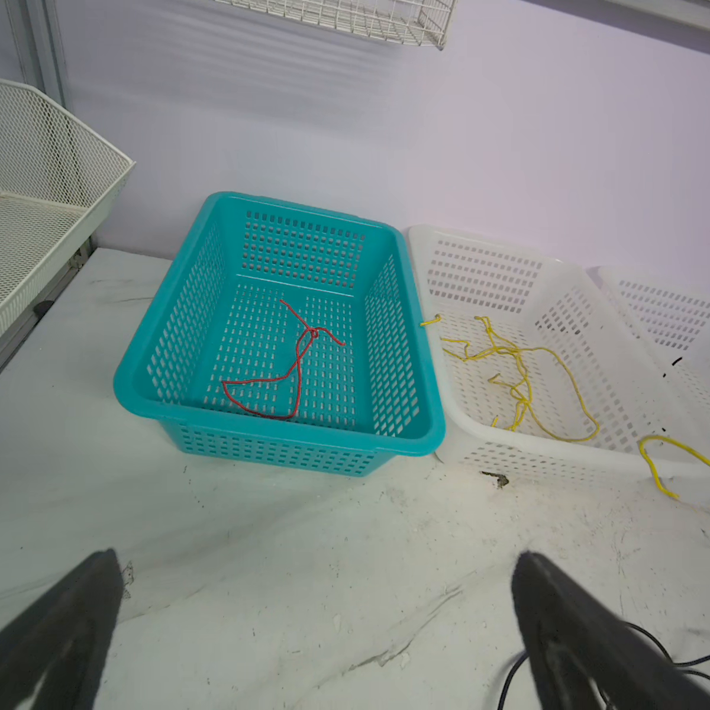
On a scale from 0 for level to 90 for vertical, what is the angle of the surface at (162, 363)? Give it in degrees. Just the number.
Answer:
78
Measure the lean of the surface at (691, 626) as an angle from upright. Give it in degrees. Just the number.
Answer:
90
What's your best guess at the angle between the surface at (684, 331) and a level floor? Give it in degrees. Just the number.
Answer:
76
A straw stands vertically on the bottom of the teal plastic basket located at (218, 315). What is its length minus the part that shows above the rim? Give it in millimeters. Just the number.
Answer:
102
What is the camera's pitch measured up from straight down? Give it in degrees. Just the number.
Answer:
48
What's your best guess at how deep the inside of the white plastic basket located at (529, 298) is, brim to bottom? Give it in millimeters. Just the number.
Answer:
97
